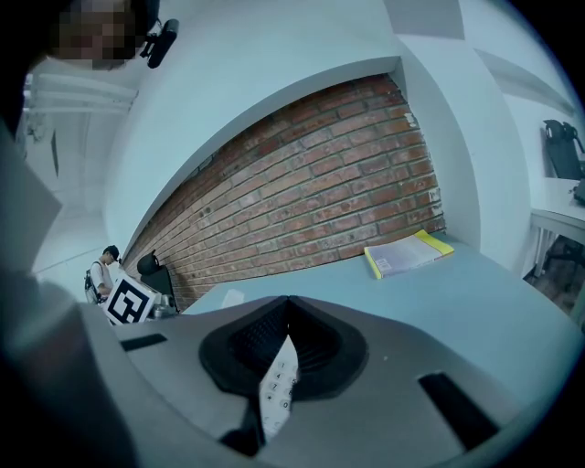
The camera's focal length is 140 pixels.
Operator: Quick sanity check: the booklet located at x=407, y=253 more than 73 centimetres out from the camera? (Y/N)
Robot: N.
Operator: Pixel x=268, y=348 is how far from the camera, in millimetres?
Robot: 59 millimetres.
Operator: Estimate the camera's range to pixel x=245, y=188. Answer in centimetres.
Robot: 60.0 centimetres.
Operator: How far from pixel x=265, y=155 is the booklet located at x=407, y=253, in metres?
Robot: 0.645 metres.
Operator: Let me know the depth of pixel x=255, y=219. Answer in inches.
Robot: 24.5 inches.
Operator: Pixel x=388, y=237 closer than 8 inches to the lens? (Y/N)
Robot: N.
